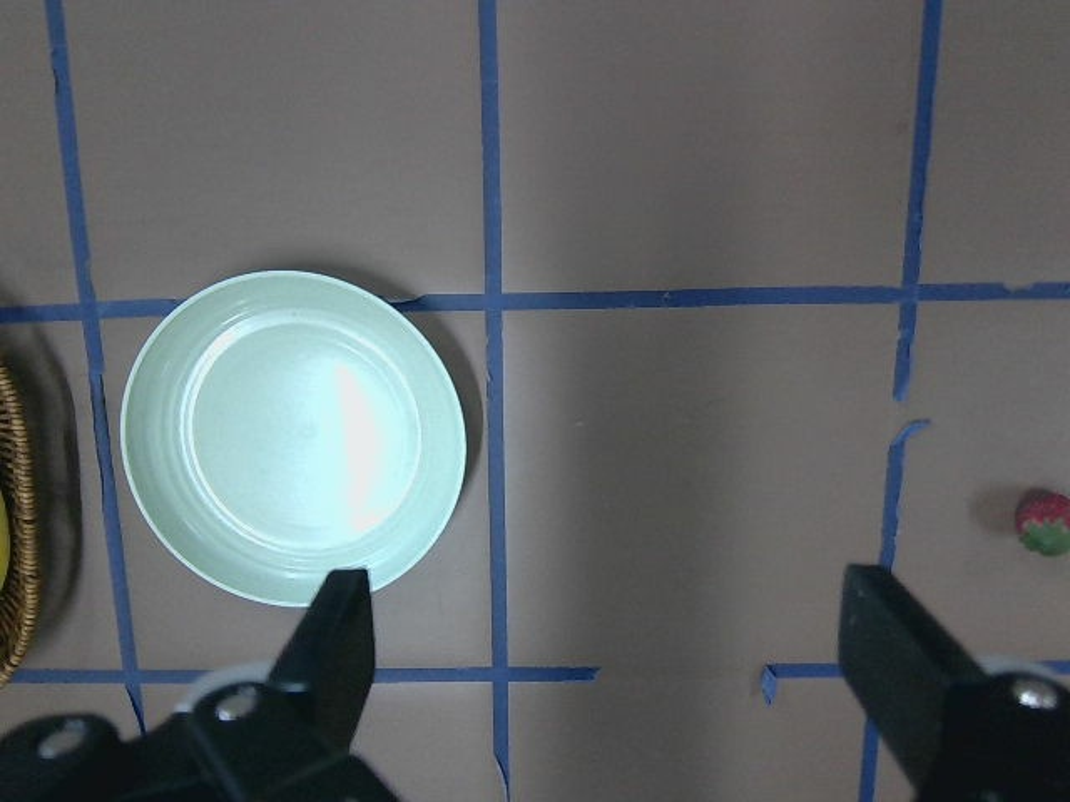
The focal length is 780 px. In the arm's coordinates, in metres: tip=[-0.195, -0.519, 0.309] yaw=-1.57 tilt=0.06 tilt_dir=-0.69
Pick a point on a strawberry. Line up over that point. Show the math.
Strawberry: at (1042, 517)
Going straight down, the gripper lands at: (560, 380)
Offset right in the image ≈ 0.275 m
Offset up in the image ≈ -0.081 m
Image right, in the arm's axes = (cos(yaw), sin(yaw)) = (cos(-1.57), sin(-1.57)) = (0.001, -1.000)
Image up, in the arm's axes = (-sin(yaw), cos(yaw)) = (1.000, 0.001)
Move = offset right * image right + offset up * image up = 0.275 * (0.001, -1.000) + (-0.081) * (1.000, 0.001) = (-0.081, -0.275) m
Goal = tip + move = (-0.195, -0.519) + (-0.081, -0.275) = (-0.276, -0.794) m
Length of the move = sqrt((-0.081)^2 + (-0.275)^2) = 0.287 m
Lined up before the move (within 0.02 m)? 0.287 >= 0.02, so no
